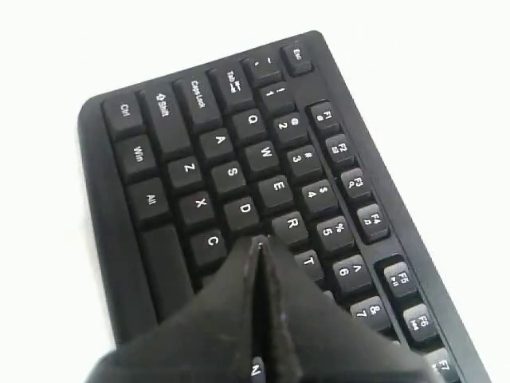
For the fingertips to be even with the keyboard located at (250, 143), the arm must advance 9 centimeters.
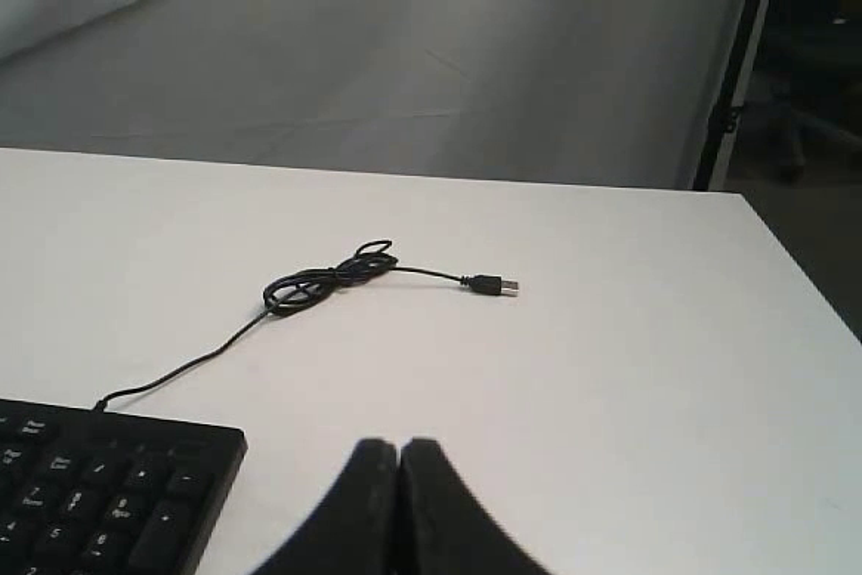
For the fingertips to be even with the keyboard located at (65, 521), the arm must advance 15 centimeters.
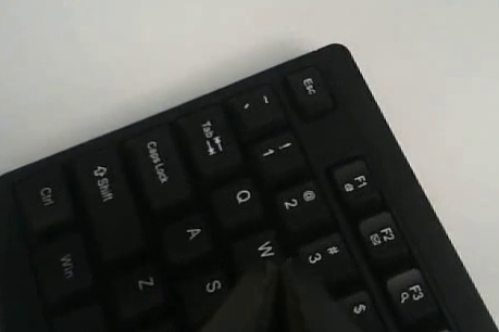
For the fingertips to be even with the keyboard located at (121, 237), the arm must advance 5 centimeters.
